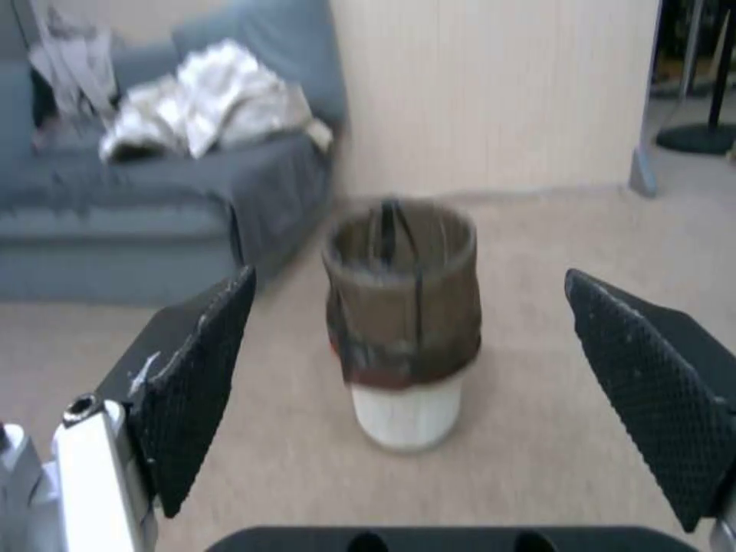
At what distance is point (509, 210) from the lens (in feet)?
4.575

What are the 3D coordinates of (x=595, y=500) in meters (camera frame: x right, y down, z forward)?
(0.318, 0.228, 0.525)

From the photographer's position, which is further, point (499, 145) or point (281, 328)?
point (499, 145)

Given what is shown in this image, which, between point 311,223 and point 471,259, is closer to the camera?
point 471,259

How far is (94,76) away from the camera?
159.2 centimetres

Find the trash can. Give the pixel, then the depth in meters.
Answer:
[402, 322], 0.521 meters

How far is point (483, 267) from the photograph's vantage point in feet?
3.562

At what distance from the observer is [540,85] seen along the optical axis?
140.3 centimetres

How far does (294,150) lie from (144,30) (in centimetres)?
100.2

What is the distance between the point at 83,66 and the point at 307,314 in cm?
142.7

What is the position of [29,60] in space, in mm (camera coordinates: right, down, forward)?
(-1483, -732, 1653)

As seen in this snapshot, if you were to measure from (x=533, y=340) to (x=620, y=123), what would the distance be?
985mm

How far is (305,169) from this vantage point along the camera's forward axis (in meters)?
1.274

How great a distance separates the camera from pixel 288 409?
733 mm

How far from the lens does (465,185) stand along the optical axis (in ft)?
5.153

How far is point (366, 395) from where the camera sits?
613 mm

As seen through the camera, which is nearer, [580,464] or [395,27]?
[580,464]

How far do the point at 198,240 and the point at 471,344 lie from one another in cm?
75.0
